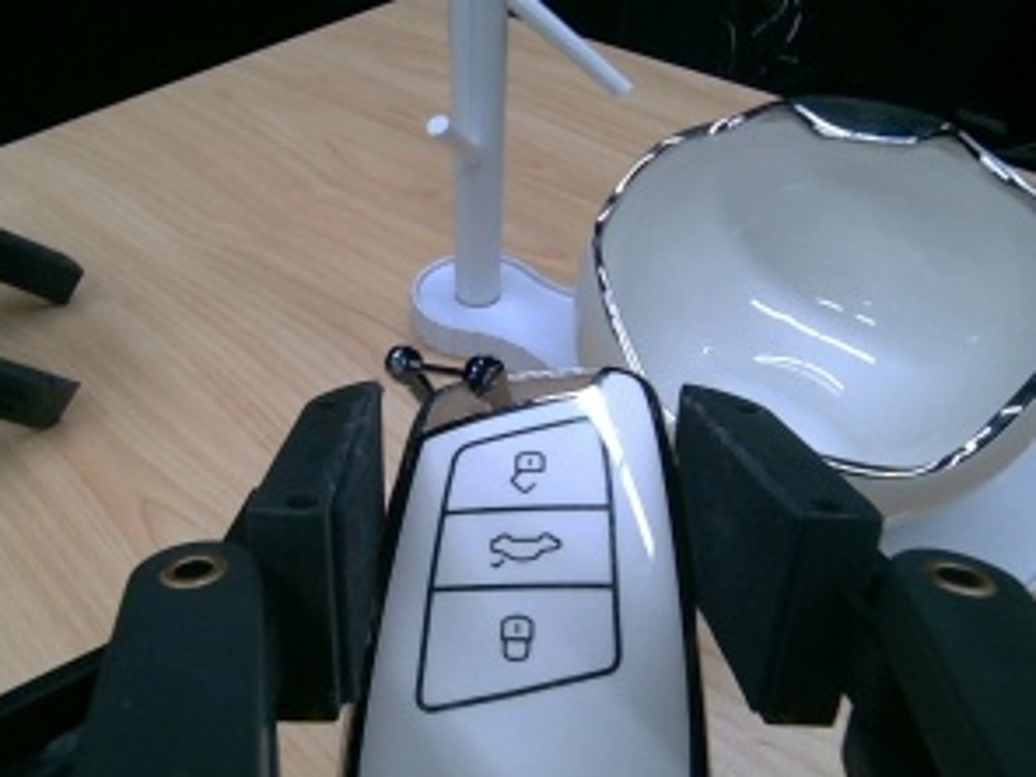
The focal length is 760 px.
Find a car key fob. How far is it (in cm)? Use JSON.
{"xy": [526, 726], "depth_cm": 8.2}
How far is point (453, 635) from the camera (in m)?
0.089
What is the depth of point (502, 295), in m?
0.334
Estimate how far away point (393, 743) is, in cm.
8.4
